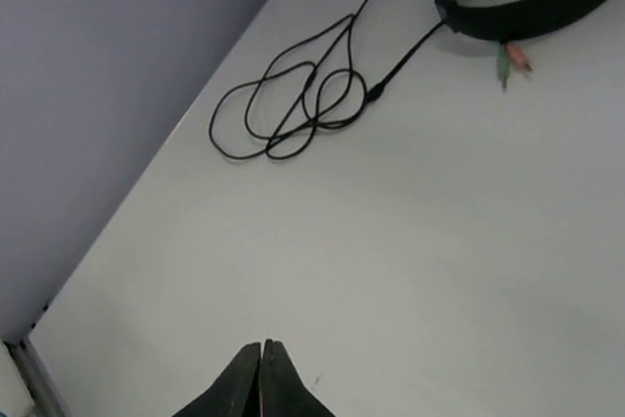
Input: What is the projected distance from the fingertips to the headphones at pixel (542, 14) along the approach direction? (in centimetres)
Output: about 32.5 cm
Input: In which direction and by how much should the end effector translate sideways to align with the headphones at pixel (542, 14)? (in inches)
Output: right by 7.9 in
